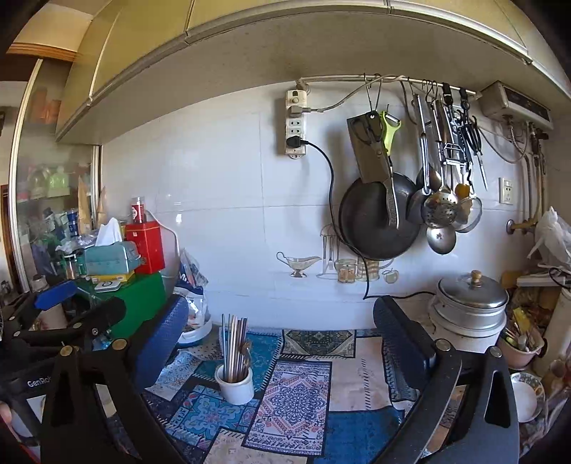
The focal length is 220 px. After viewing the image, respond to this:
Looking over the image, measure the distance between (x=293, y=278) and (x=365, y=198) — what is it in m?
0.324

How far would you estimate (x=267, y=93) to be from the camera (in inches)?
22.61

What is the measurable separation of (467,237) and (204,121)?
937 mm

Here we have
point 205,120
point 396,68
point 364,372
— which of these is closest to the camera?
point 396,68

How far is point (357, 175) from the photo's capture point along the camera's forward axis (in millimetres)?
563

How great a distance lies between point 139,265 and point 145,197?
10.75 inches

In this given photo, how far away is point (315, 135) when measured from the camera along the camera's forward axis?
22.35 inches

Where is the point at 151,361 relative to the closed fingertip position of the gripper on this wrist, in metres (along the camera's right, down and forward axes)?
(-0.053, 0.014, -0.062)

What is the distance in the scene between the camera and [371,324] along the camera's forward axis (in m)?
0.631

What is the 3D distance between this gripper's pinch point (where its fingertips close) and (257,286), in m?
0.593

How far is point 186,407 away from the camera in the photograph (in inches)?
15.96

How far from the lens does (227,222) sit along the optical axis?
0.688 meters

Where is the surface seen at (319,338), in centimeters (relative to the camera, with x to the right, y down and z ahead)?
(13.3, 34.0, 66.5)

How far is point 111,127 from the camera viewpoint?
0.623 m

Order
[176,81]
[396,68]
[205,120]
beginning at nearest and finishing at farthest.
[396,68]
[176,81]
[205,120]

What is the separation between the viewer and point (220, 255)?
71.7 cm

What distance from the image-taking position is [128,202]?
2.601 feet

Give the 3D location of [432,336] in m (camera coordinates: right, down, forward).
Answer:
(0.395, 0.257, 0.422)

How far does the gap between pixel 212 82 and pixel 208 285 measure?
67.6 centimetres

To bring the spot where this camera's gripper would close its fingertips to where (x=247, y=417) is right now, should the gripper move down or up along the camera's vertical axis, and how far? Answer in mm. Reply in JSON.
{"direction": "down", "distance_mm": 402}

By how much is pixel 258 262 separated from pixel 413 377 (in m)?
0.638

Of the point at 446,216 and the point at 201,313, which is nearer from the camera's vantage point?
the point at 446,216

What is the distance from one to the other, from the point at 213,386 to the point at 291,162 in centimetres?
68.1

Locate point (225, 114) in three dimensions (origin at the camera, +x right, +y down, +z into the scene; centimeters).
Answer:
(-17.2, -39.4, 62.0)

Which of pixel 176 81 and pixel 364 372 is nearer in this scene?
pixel 176 81

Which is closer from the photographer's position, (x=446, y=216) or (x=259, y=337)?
(x=446, y=216)

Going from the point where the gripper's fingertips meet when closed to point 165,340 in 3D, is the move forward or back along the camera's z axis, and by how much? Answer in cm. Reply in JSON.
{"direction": "back", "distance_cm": 4.8}
